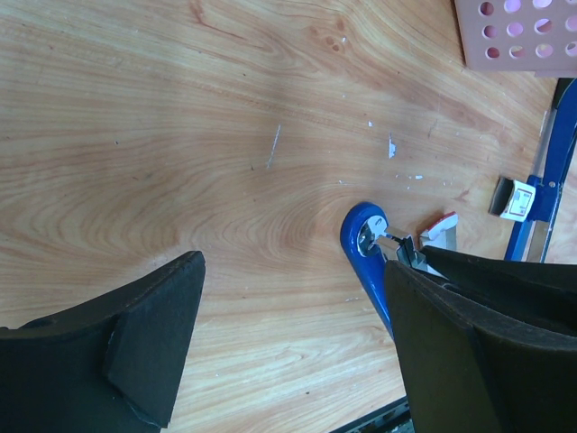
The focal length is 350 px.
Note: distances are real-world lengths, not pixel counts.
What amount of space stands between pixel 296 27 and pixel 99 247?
0.132m

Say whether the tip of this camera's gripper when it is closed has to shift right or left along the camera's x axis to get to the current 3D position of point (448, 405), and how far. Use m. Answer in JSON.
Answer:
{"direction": "right", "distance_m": 0.038}

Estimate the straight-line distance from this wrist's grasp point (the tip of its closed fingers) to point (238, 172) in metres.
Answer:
0.052

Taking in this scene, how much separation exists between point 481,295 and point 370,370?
149 mm

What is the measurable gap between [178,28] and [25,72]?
2.17 inches

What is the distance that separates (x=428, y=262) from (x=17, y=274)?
0.198 metres

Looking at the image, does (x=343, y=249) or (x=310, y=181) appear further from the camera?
(x=343, y=249)

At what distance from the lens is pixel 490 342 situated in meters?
0.067

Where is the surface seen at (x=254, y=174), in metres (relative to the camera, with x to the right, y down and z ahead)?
(-0.020, -0.022, 0.175)

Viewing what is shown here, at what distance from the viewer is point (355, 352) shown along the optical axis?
0.273 m

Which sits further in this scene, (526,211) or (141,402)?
(526,211)

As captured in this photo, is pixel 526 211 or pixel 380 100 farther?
pixel 526 211

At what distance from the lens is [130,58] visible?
12.9 cm

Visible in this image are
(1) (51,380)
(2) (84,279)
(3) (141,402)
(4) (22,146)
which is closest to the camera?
(1) (51,380)

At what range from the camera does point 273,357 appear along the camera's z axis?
0.716 feet

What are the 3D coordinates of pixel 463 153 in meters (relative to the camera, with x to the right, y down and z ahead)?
(0.141, -0.055, 0.291)

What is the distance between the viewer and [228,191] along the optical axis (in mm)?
169

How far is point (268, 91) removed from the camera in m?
0.167

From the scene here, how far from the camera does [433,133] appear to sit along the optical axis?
25.7cm

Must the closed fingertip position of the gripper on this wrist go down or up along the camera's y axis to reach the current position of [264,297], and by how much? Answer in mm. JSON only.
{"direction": "down", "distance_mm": 26}

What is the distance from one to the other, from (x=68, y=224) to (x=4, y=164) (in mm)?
28

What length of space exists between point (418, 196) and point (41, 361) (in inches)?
10.03

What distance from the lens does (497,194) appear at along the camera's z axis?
34.7 cm

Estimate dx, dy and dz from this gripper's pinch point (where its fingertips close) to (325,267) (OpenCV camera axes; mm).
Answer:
(20, 12, 76)

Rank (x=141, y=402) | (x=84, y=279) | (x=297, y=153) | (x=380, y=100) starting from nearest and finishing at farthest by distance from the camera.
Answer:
(x=141, y=402)
(x=84, y=279)
(x=297, y=153)
(x=380, y=100)

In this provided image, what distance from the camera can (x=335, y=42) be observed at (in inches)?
7.21

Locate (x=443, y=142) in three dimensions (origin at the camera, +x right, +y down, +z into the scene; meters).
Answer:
(0.114, -0.059, 0.268)
